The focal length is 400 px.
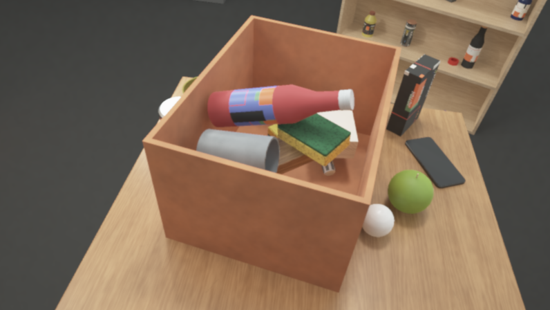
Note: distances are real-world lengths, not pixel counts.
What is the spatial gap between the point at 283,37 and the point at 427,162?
1.300 feet

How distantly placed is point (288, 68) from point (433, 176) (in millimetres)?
375

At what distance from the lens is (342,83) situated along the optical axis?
82.5 centimetres

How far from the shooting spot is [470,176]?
82.0cm

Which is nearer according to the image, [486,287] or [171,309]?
[171,309]

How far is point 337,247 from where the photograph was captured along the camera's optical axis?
1.778 ft

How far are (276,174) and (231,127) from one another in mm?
366

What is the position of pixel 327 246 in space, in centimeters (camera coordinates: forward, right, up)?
(54.9, 7.2, -12.7)

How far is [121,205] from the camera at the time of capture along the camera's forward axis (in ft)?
2.358

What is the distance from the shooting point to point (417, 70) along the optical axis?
80.7cm

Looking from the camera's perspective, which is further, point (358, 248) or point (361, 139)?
point (361, 139)

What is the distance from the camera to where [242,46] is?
76.9cm

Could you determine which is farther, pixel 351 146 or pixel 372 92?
pixel 372 92

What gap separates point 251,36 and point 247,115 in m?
0.250

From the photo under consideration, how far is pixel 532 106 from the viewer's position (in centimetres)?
231.8

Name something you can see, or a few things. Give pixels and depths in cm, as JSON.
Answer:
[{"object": "sponge", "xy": [316, 138], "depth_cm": 62.1}, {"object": "box", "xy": [412, 94], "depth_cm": 82.1}, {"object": "phone", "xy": [434, 162], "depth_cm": 83.1}, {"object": "bottle", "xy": [273, 105], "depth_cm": 60.6}]

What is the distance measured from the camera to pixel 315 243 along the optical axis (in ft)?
1.814

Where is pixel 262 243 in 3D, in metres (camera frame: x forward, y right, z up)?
(0.594, -0.018, -0.132)
